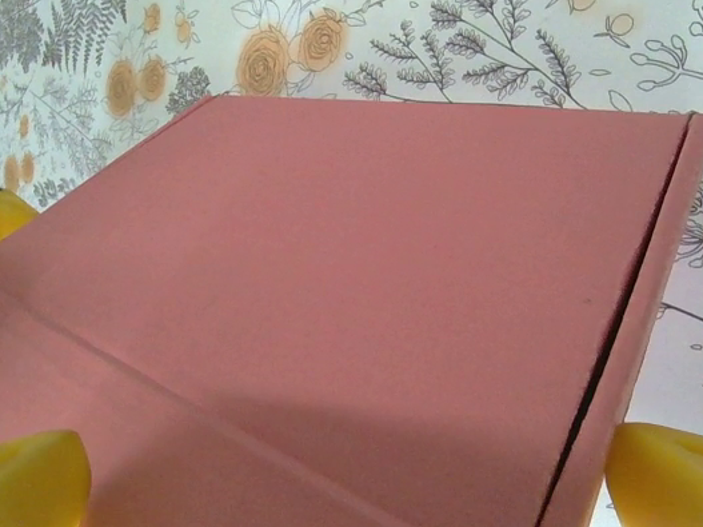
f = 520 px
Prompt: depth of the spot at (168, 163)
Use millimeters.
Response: 182

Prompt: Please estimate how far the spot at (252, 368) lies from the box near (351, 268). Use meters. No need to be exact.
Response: 0.03

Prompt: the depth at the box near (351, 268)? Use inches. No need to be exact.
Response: 5

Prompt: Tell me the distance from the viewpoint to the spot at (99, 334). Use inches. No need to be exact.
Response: 5

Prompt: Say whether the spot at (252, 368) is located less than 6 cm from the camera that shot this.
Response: No.

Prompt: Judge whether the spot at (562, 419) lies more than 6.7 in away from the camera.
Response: No.

